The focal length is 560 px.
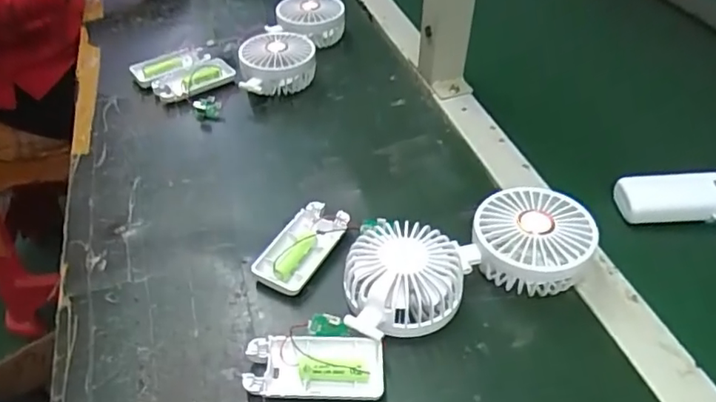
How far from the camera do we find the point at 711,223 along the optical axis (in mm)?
526

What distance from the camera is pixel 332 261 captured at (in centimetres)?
46.6

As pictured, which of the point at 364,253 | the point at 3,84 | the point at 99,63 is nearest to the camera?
the point at 364,253

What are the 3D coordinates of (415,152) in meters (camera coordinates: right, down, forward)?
(0.057, -0.049, 0.582)

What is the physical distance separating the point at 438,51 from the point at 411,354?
546 millimetres

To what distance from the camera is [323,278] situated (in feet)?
1.495

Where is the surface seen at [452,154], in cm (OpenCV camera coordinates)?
(9.3, -4.6, 57.4)

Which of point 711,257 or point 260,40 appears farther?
point 260,40

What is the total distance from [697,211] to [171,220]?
0.461m

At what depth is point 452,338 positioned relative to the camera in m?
0.419

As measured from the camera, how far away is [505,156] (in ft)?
1.904

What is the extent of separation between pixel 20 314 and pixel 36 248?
201 millimetres

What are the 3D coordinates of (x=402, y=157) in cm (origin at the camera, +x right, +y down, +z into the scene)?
(4.4, -4.3, 57.6)

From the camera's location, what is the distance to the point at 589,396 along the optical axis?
38.7cm

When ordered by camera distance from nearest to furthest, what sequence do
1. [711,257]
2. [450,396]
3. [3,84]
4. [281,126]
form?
[450,396], [711,257], [281,126], [3,84]

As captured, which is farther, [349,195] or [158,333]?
[349,195]

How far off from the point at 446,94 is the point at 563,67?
1.142 feet

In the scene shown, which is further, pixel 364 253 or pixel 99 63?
pixel 99 63

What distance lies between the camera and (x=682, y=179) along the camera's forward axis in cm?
53.1

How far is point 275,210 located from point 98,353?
7.43 inches

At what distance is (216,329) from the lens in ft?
1.375

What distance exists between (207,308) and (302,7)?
17.12 inches

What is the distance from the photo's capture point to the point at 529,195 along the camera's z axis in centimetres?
48.0
